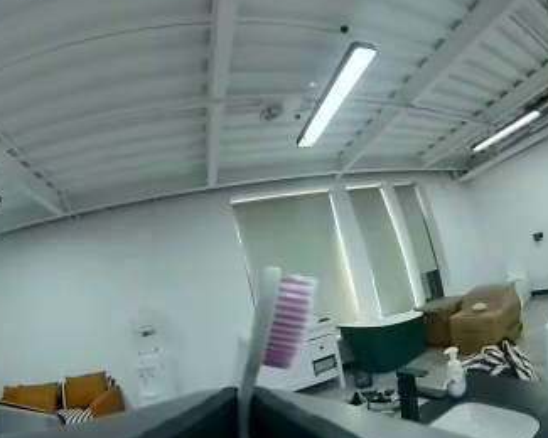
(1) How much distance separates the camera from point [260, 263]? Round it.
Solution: 320 cm.
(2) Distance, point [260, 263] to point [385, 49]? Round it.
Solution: 260 cm.
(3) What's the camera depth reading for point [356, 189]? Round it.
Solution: 408 cm.
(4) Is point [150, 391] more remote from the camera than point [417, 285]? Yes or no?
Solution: No.
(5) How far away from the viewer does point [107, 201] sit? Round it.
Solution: 272 cm.
